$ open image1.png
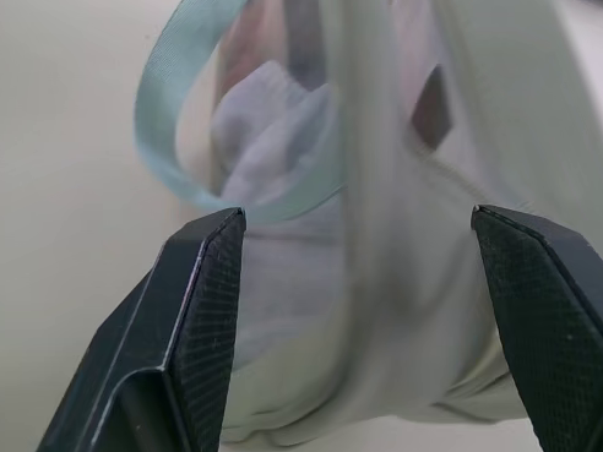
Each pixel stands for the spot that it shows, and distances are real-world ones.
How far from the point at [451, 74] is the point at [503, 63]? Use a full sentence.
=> The point at [503, 63] and the point at [451, 74] sit about 13 mm from each other.
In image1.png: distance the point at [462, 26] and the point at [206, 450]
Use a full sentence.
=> Measured in 3D, the distance from the point at [462, 26] to the point at [206, 450] is 112 mm.
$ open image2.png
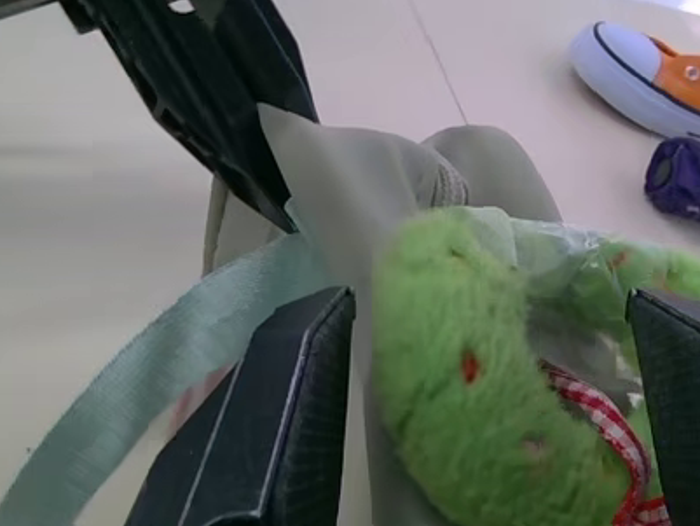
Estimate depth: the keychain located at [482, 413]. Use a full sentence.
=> The keychain located at [482, 413] sits 90 mm from the camera.
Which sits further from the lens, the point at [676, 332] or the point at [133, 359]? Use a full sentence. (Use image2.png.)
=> Ranking the point at [133, 359] and the point at [676, 332] by depth, the farther comes out as the point at [133, 359].
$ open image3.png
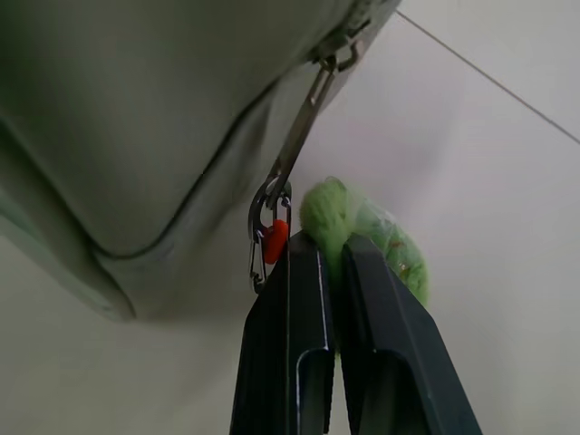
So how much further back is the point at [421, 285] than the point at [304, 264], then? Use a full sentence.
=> The depth gap between the point at [304, 264] and the farther point at [421, 285] is 33 mm.
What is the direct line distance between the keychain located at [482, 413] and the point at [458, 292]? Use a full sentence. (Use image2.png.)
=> The keychain located at [482, 413] and the point at [458, 292] are 17 mm apart.
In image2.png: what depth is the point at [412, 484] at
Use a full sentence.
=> The point at [412, 484] appears at a camera distance of 94 mm.
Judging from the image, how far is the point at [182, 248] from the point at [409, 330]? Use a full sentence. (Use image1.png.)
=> The distance separating the point at [182, 248] and the point at [409, 330] is roughly 48 mm.
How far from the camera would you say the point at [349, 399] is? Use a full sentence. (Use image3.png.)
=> The depth of the point at [349, 399] is 70 mm.
